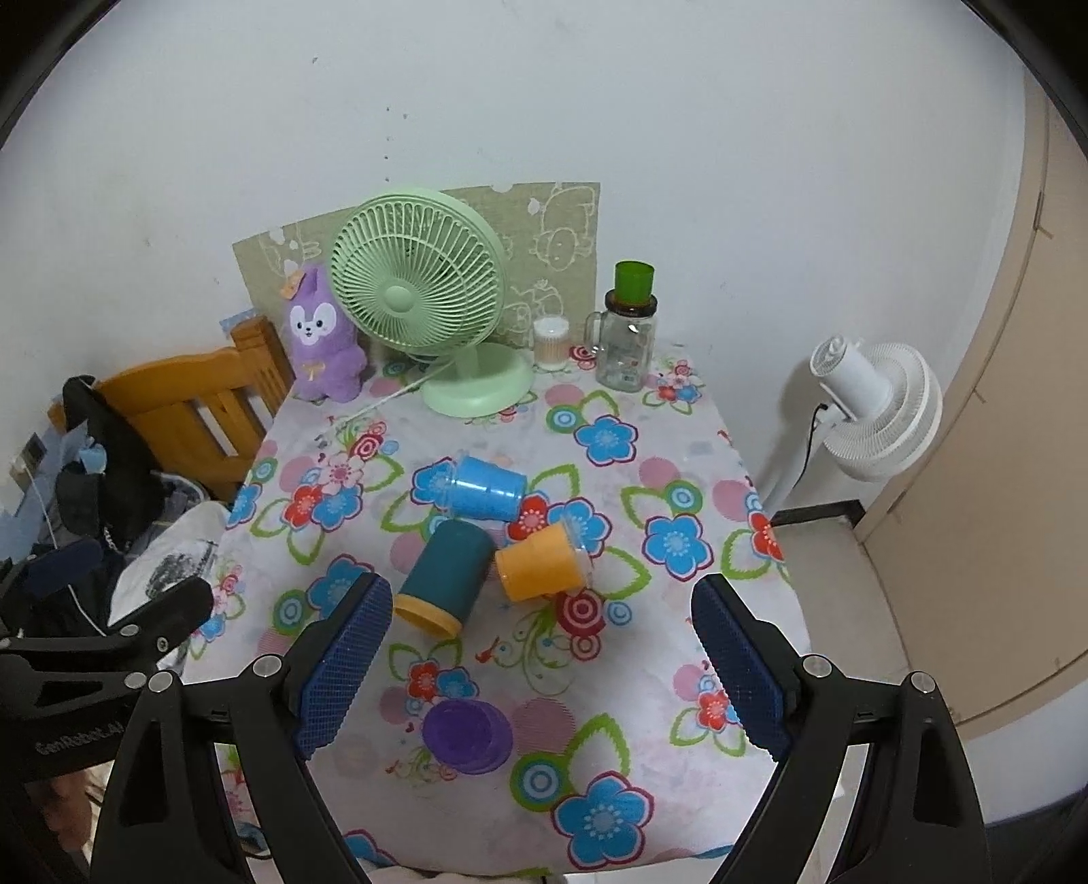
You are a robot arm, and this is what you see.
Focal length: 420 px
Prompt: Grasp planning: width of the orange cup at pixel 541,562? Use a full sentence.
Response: The physical width of the orange cup at pixel 541,562 comes out to 8.1 cm.

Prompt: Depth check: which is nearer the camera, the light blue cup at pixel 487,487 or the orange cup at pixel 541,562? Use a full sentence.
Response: Of the light blue cup at pixel 487,487 and the orange cup at pixel 541,562, the lower depth value goes to the orange cup.

